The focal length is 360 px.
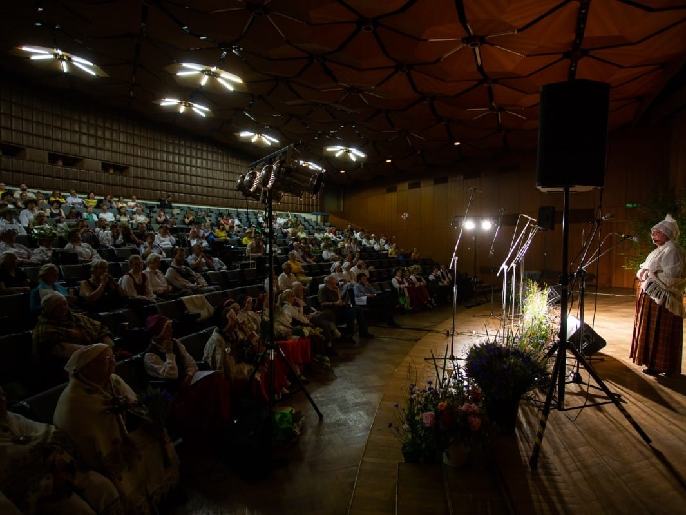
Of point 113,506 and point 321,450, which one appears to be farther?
point 321,450

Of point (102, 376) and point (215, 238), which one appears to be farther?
point (215, 238)

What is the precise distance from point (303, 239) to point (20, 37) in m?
6.94

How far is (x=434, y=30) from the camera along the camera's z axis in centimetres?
555

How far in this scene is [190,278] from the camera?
4919mm

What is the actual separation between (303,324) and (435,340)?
1704 mm

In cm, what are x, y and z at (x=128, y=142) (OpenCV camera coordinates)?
(-678, -362, 1155)

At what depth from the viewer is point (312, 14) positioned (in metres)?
5.32

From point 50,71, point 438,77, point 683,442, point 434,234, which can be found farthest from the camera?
point 434,234

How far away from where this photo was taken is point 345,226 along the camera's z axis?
18469 millimetres

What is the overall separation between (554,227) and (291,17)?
376 inches

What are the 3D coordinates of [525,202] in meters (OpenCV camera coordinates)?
(5.80, -1.76, 11.58)

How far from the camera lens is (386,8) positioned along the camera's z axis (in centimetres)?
511

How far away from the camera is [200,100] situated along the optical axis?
9947 mm

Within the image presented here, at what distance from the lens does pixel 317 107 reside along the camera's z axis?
31.1 ft

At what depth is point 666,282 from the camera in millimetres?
3002

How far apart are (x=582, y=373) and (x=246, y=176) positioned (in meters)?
3.27

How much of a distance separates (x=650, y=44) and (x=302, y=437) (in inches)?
291

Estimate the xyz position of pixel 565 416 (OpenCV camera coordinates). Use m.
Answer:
(1.46, 1.04, 2.39)

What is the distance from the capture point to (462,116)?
9.29m

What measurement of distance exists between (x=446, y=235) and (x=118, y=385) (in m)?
13.2

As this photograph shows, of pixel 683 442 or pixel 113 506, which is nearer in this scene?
pixel 113 506

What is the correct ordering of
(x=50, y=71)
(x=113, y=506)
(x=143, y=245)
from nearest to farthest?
(x=113, y=506) < (x=143, y=245) < (x=50, y=71)
